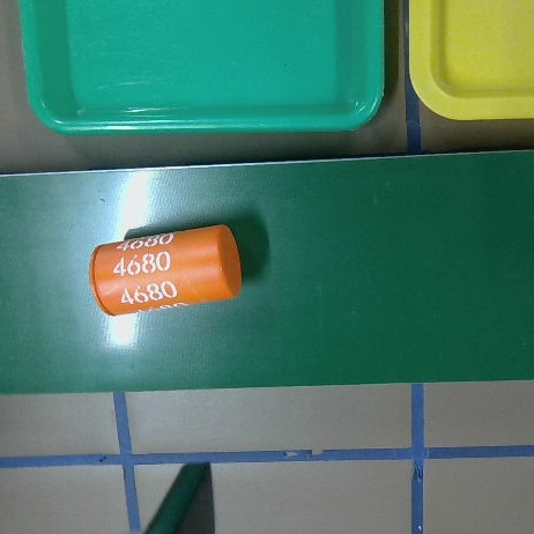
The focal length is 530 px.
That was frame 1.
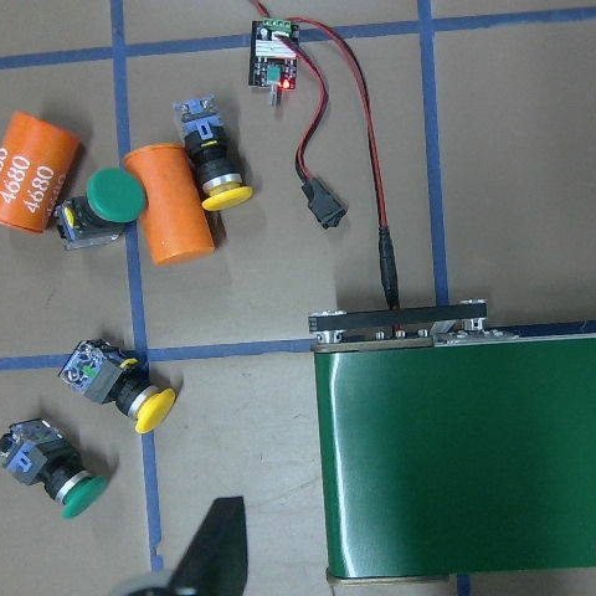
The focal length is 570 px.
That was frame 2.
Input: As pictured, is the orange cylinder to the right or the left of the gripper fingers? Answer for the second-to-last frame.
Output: Left
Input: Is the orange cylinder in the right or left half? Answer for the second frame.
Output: Left
